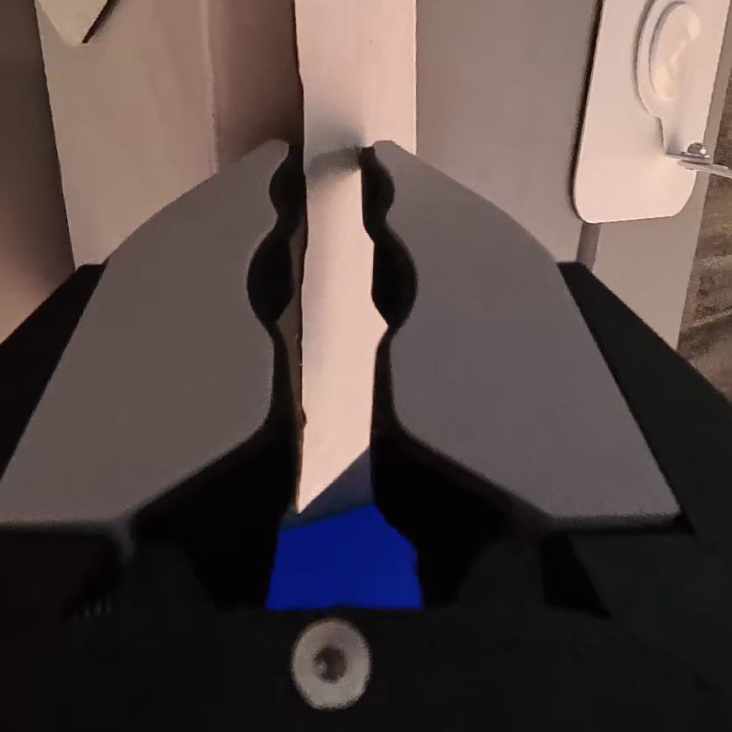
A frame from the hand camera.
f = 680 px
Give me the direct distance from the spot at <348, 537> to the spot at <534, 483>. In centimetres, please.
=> roughly 27.7 cm
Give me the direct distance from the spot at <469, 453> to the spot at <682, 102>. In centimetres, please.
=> roughly 46.2 cm
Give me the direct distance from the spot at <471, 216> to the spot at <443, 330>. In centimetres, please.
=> roughly 2.6 cm
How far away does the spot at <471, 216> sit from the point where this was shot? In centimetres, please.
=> roughly 10.4 cm
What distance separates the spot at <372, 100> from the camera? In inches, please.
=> roughly 5.3 in
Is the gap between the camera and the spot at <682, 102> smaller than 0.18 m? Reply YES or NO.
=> NO
